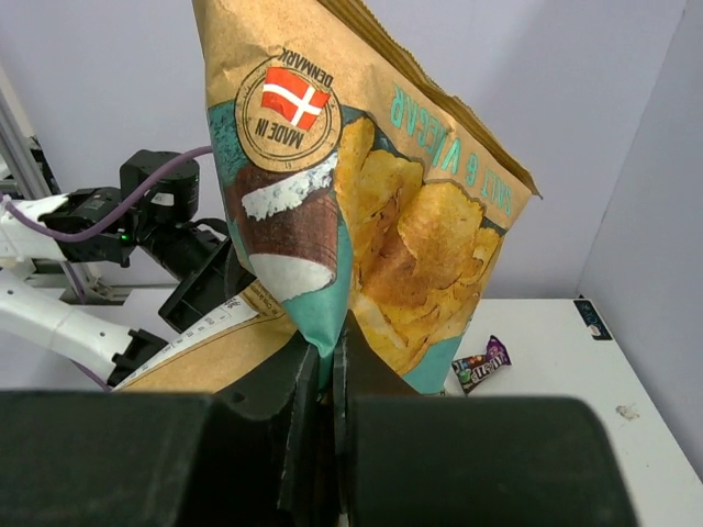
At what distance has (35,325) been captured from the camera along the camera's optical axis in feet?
1.821

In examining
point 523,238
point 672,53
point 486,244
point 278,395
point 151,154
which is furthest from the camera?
point 523,238

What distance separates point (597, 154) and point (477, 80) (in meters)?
0.257

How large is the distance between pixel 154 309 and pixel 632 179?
0.930 metres

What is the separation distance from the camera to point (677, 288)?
2.107 feet

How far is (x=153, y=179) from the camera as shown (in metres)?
0.388

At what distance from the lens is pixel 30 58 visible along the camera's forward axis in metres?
0.660

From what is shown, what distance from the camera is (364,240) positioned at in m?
0.139

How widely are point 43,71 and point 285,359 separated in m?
0.816

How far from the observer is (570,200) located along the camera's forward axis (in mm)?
796

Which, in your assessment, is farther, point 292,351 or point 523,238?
point 523,238

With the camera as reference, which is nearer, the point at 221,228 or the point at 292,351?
the point at 292,351

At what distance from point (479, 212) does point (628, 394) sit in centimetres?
70.3

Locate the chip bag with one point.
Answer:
(363,198)

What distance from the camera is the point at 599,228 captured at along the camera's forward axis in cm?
83.2

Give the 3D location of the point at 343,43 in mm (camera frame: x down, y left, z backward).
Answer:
(-61, 2, -115)

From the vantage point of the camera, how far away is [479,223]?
0.558ft

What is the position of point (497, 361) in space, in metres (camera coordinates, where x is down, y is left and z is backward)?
(0.155, -0.244, -0.723)
